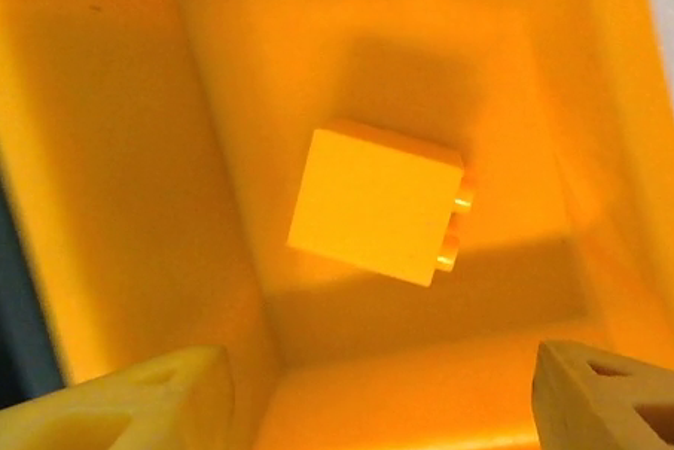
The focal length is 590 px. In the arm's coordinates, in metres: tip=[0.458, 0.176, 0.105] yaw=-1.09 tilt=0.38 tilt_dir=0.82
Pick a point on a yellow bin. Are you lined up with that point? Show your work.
Yellow bin: pixel (616, 20)
Going straight down, the gripper lands at: (407, 273)
Offset right in the picture ~ 0.036 m
Offset up in the picture ~ 0.056 m
Picture right, in the arm's axes = (cos(yaw), sin(yaw)) = (cos(-1.09), sin(-1.09)) = (0.462, -0.887)
Picture up, in the arm's axes = (-sin(yaw), cos(yaw)) = (0.887, 0.462)
Move = offset right * picture right + offset up * picture up = 0.036 * (0.462, -0.887) + 0.056 * (0.887, 0.462) = (0.066, -0.006) m
Target = tip + move = (0.458, 0.176) + (0.066, -0.006) = (0.524, 0.170) m
Distance to move = sqrt(0.066**2 + (-0.006)**2) = 0.066 m
Lined up (within 0.02 m)? 0.066 >= 0.02, so no
